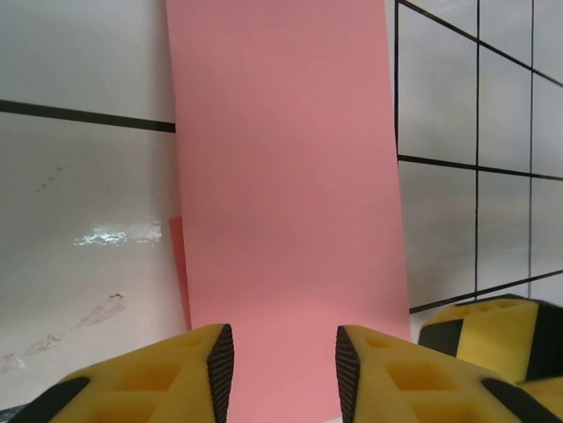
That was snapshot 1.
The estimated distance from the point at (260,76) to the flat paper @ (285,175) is 5 cm.
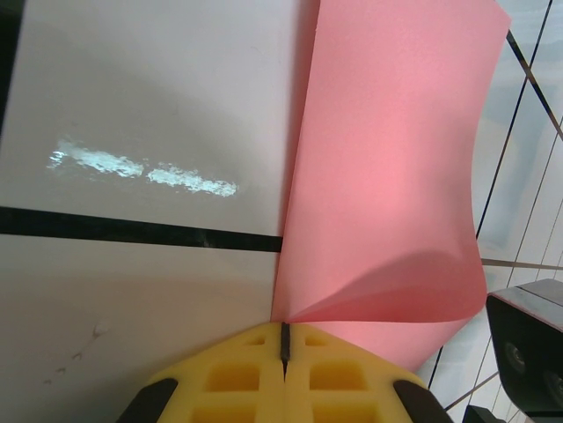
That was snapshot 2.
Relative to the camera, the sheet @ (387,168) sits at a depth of 11 cm.
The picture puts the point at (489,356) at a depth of 27 cm.
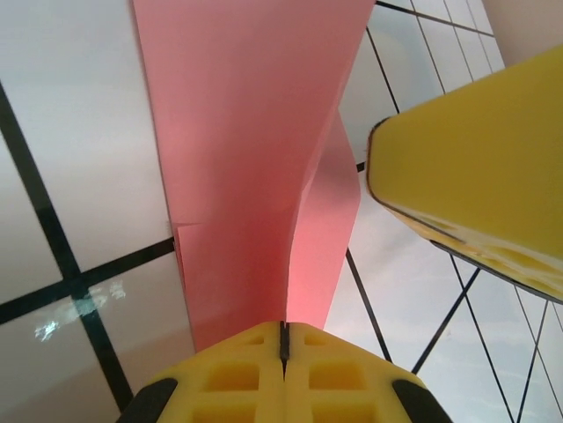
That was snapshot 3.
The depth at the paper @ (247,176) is 12 cm.
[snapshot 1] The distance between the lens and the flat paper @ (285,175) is 17 cm.
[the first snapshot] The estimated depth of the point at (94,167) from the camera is 13 cm.
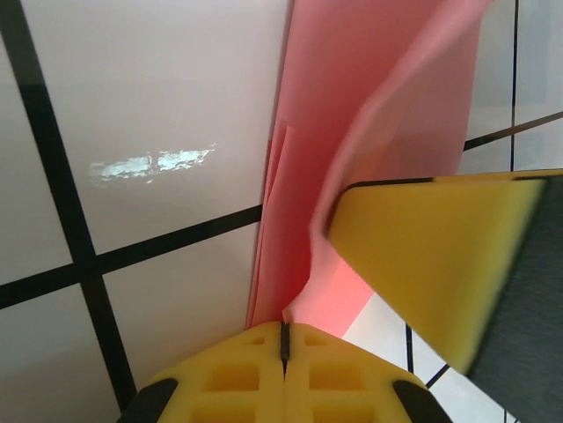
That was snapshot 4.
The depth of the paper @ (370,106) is 10 cm.
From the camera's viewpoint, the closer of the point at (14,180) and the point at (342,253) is the point at (14,180).
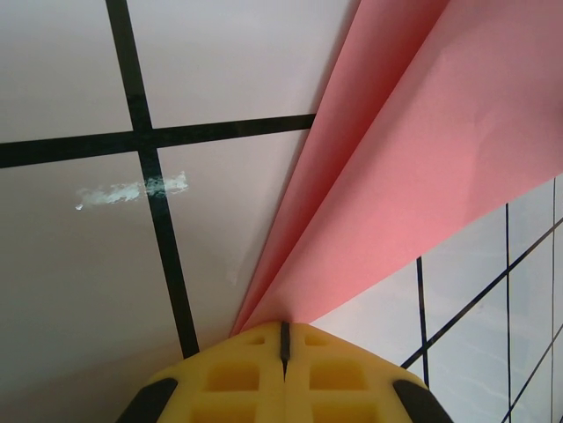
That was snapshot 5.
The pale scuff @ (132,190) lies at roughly 7 cm from the camera.
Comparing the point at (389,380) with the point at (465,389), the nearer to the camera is the point at (389,380).
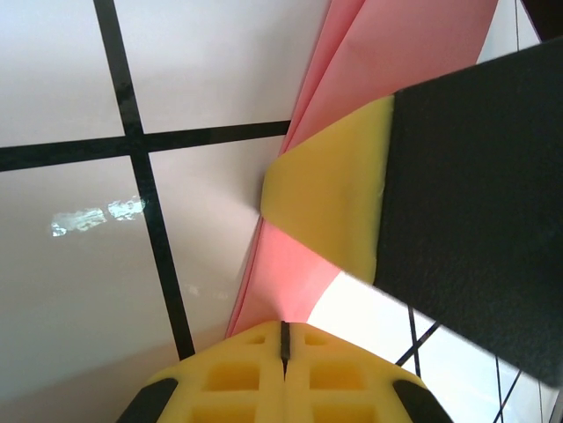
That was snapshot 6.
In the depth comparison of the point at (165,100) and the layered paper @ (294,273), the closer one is the point at (165,100).
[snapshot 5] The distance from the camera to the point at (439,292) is 16 cm.
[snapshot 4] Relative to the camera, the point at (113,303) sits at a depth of 7 cm.
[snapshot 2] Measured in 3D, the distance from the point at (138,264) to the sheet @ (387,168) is 8 cm.
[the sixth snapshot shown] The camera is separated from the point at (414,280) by 6 cm.
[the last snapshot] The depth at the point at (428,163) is 6 cm.
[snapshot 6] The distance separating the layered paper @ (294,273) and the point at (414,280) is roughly 5 cm.
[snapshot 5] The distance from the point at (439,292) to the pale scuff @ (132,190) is 14 cm.
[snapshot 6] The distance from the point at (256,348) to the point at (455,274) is 4 cm.
